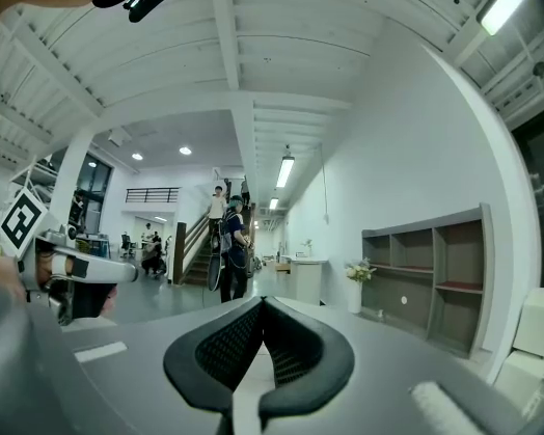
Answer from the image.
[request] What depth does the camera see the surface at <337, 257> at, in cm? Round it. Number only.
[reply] 174
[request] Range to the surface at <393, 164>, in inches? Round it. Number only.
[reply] 36
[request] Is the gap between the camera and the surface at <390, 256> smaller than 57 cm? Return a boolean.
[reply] False
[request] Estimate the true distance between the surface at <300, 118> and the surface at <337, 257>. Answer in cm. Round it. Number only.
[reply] 186
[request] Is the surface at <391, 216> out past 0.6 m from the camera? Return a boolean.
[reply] True
